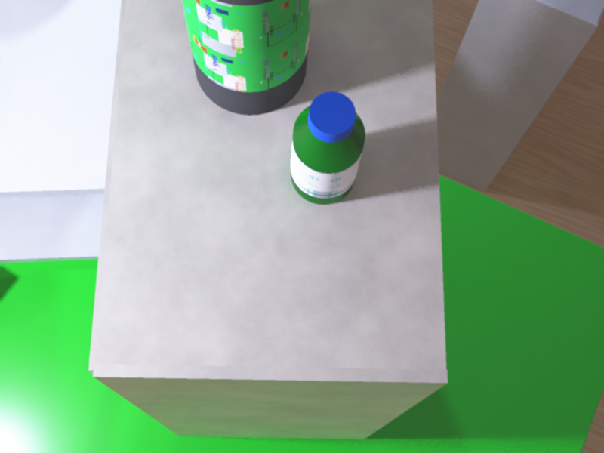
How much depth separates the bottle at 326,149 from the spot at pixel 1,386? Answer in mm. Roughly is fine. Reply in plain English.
The spot at pixel 1,386 is more remote from the camera than the bottle at 326,149 by 601 mm.
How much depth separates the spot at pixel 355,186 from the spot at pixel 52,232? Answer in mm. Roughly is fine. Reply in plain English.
The spot at pixel 52,232 is more remote from the camera than the spot at pixel 355,186 by 566 mm.
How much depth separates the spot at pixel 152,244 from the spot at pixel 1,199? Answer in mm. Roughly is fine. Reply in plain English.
The spot at pixel 1,199 is more remote from the camera than the spot at pixel 152,244 by 597 mm.
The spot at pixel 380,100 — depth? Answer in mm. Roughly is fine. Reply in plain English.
Seen from the camera, the spot at pixel 380,100 lies at a depth of 674 mm.
